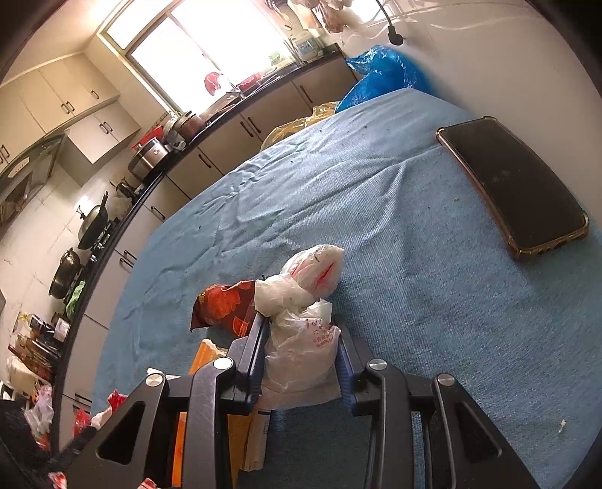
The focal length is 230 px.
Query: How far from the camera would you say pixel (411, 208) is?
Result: roughly 0.153 m
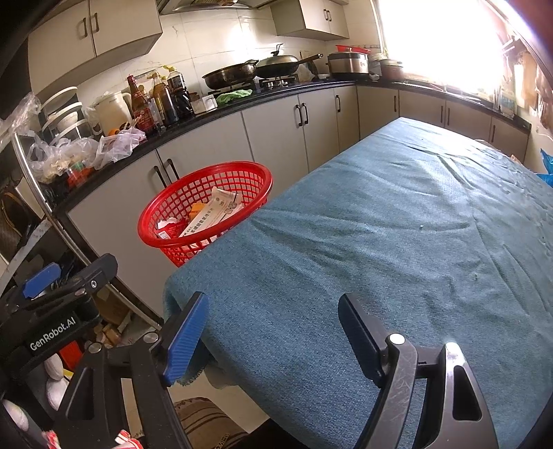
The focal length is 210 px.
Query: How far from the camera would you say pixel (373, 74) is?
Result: roughly 1.329 m
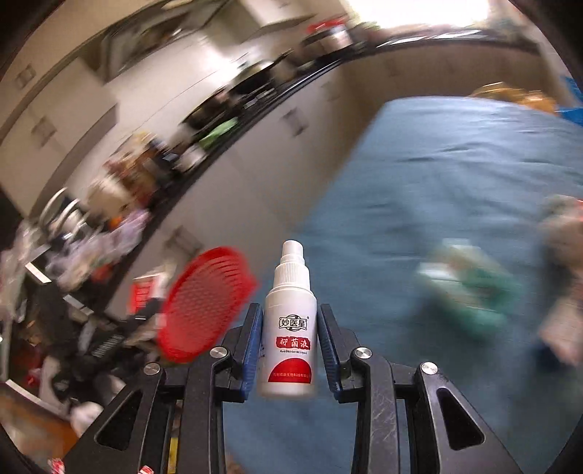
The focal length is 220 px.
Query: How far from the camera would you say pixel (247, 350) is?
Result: roughly 0.082 m
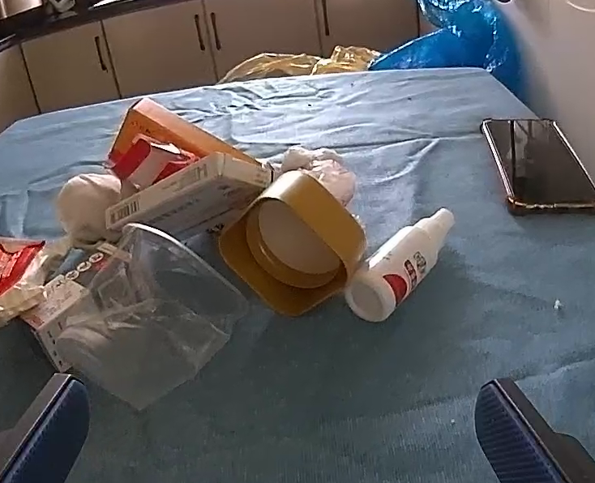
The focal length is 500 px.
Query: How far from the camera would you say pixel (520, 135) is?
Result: roughly 0.428 m
